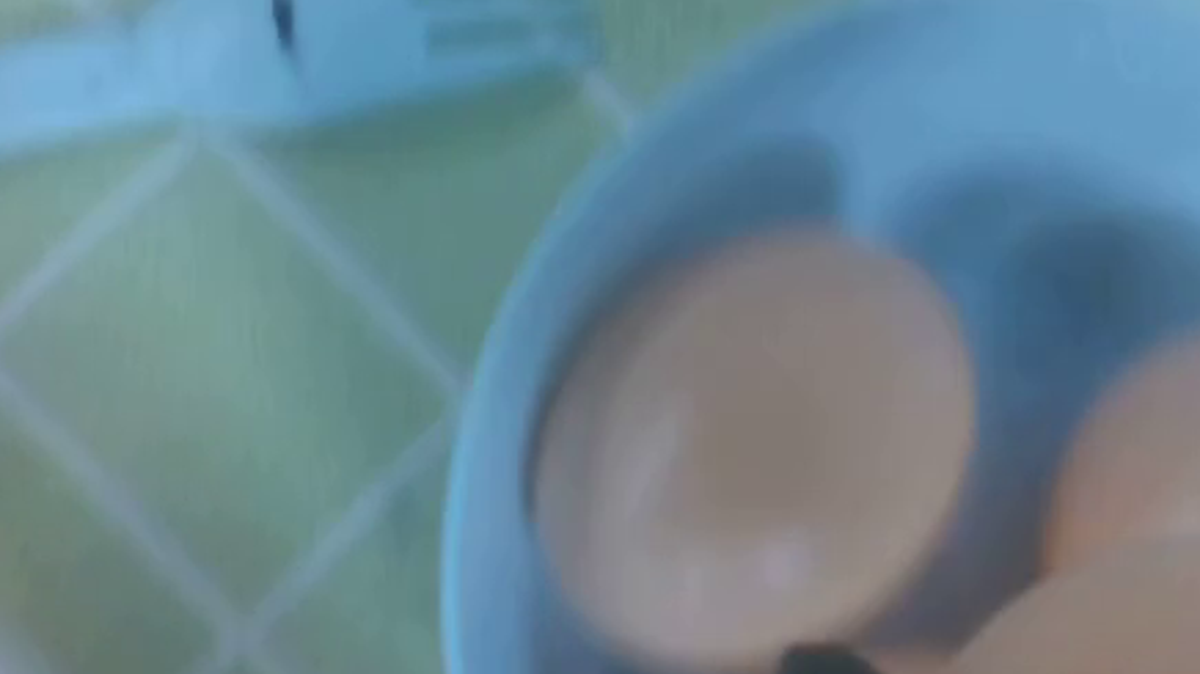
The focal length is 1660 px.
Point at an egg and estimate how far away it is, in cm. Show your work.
Position in the image: (755, 441)
Edge pixels: (545, 548), (966, 357)
Size in the image = sqrt((966 - 545)^2 + (548 - 357)^2) = 462 px
Physical size: about 5.3 cm
Depth = focal length * physical size / size in the image = 1660 * 5.3 / 462 = 19.0 cm
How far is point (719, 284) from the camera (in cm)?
18.4
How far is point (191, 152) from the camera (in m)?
0.223
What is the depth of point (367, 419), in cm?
21.9
